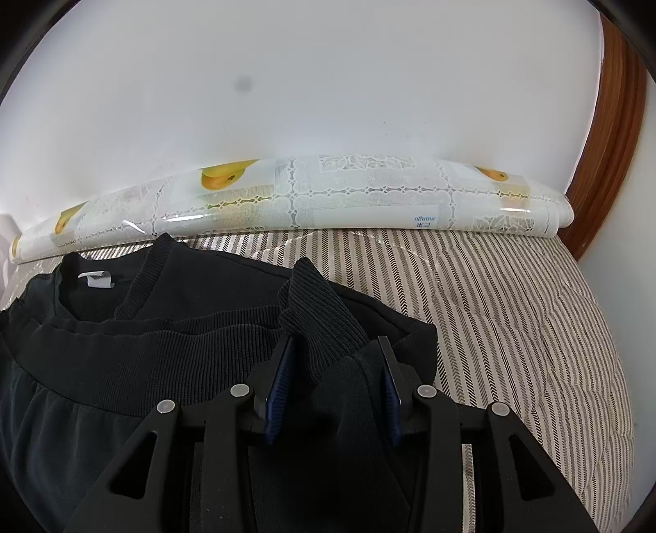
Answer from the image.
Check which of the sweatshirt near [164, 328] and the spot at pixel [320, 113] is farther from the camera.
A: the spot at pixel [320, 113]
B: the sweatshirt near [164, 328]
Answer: A
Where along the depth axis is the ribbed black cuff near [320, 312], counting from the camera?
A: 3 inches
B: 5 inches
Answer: B
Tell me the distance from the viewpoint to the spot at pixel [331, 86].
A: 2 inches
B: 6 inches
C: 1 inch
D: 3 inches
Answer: B
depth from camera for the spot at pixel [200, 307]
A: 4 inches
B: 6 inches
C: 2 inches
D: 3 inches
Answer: B
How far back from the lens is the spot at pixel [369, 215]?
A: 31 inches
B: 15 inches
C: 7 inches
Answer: C
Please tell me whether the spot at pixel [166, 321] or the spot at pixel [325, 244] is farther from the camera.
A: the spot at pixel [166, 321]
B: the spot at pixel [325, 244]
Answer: B
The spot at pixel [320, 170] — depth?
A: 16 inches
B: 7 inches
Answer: B
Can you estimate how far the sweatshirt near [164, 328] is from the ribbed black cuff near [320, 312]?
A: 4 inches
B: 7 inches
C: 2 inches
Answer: A
